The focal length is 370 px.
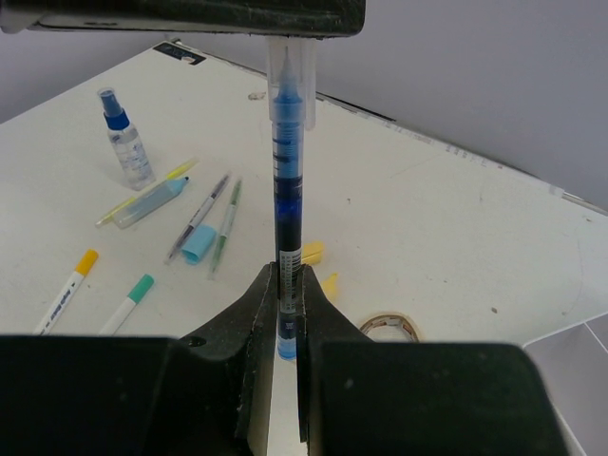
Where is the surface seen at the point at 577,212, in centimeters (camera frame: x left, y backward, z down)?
(-35.2, -47.5, -2.7)

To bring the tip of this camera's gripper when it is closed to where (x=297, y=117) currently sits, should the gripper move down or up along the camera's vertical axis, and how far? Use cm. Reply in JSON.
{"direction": "up", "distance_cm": 5.1}

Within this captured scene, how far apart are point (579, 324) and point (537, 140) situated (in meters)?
0.320

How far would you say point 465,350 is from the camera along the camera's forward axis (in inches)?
1.34

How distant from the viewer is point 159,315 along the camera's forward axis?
0.369 metres

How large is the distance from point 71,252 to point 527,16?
583 mm

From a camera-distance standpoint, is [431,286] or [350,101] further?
[350,101]

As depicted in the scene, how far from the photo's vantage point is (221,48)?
703 millimetres

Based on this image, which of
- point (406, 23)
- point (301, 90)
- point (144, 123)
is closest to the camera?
point (301, 90)

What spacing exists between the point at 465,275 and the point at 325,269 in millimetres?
156

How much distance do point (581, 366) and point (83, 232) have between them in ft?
1.651

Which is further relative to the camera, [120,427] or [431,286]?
[431,286]

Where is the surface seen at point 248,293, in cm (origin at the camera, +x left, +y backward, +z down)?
(1.7, -11.2, 1.8)

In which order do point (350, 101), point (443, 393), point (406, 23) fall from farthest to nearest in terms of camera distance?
point (350, 101) > point (406, 23) > point (443, 393)

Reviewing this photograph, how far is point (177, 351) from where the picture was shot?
0.131ft

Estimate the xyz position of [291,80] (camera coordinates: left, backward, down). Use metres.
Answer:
(0.004, -0.105, -0.043)

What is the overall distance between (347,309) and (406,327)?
0.060m

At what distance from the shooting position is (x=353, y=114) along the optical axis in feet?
1.958

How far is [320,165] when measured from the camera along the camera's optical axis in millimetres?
513

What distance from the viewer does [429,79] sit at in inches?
21.16

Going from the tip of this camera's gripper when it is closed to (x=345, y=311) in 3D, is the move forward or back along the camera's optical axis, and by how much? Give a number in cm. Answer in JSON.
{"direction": "forward", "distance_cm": 23.0}

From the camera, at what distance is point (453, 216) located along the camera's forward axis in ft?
1.521

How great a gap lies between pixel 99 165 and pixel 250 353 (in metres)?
0.509

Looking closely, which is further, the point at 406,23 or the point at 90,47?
the point at 90,47

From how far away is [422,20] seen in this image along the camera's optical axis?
488 mm

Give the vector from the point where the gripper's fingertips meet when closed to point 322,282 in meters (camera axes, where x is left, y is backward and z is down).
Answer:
(-0.025, -0.239, 0.035)

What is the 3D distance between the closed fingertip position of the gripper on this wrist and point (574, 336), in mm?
262
